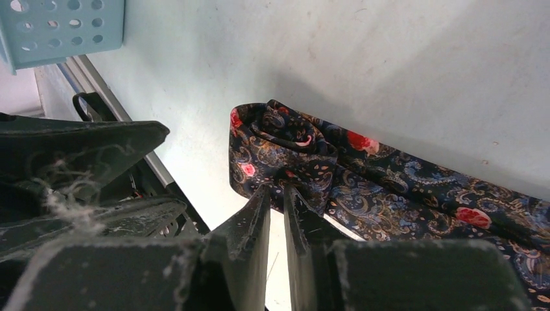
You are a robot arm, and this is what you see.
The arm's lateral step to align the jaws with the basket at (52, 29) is 6.4 inches to the left.
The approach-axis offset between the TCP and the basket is 4.6 inches.
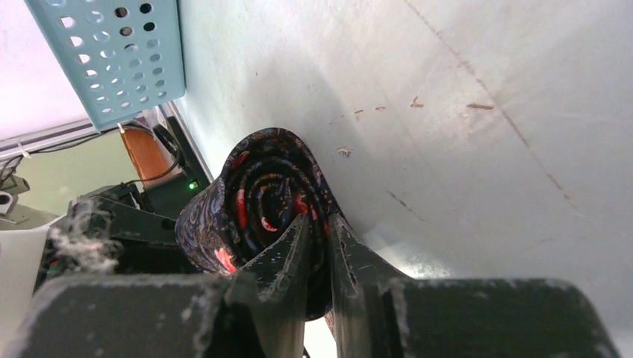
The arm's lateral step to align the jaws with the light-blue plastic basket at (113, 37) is 5.5 inches to the left.
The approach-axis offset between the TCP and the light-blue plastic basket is 5.2 inches.
